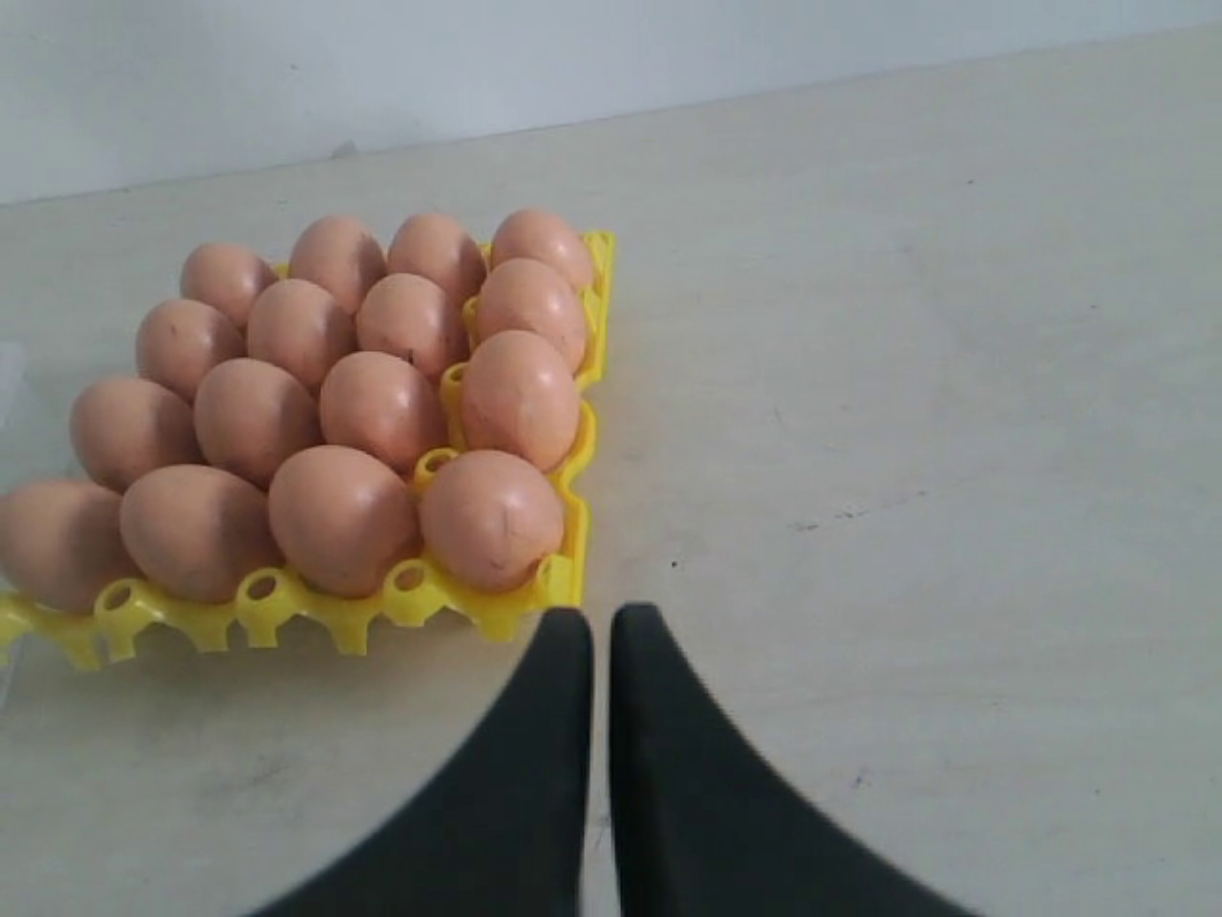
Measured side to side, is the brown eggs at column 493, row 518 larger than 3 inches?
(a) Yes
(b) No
(b)
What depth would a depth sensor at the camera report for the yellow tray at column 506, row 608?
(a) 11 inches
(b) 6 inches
(a)
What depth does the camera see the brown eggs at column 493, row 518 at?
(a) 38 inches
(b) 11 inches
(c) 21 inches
(b)
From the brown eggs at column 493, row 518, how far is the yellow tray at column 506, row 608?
1 inch.
